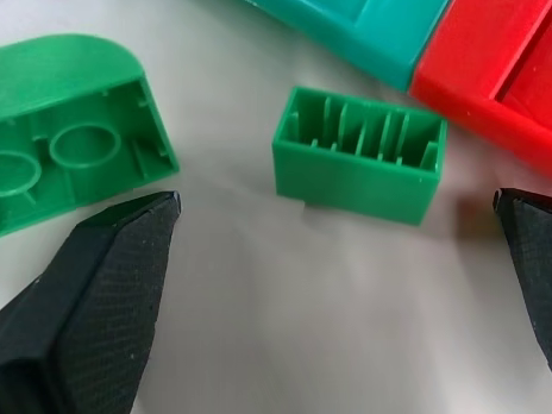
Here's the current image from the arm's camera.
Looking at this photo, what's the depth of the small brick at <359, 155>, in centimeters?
9.2 cm
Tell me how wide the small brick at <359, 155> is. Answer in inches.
1.2 in
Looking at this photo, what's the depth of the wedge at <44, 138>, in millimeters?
88 mm
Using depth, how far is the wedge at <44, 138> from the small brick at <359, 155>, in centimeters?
6.0 cm
